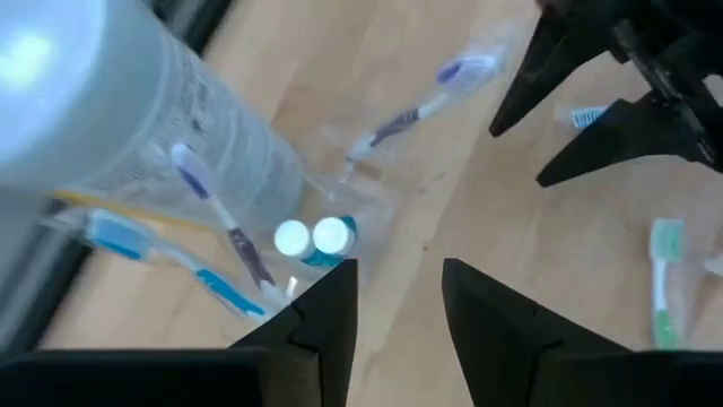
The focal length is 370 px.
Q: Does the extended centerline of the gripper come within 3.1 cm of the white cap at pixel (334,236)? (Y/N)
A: N
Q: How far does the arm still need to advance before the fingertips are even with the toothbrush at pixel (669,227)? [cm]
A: 14.4 cm
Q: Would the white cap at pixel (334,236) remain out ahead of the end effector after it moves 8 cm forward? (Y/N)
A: Y
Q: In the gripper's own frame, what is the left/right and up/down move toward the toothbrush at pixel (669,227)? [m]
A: right: 0.209 m, down: 0.048 m
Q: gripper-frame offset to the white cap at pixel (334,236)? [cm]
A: left: 2.8 cm, down: 3.7 cm, forward: 10.5 cm
